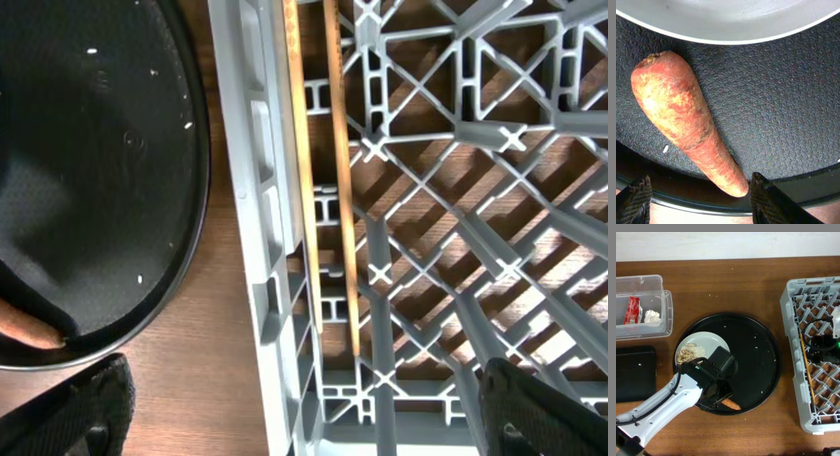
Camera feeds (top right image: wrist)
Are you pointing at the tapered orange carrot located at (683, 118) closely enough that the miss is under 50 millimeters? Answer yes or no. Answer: yes
